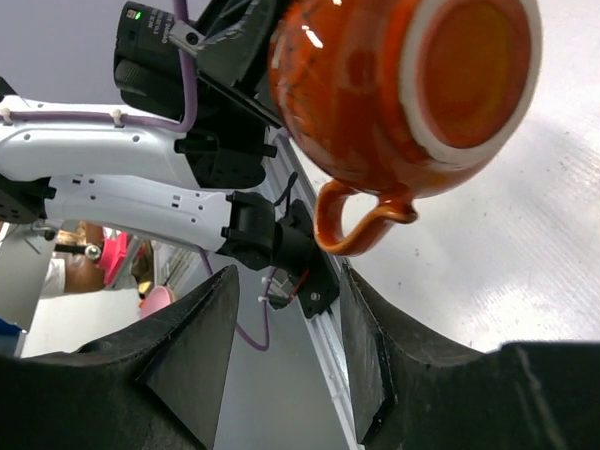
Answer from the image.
Q: How far is point (498,27) from point (496,256)?
(A) 31 cm (B) 19 cm
A: A
Q: How far from the camera would you say point (283,441) is?
(A) 35 cm (B) 51 cm
A: B
Q: which is deeper point (182,28) or point (107,185)
(A) point (182,28) (B) point (107,185)
A: B
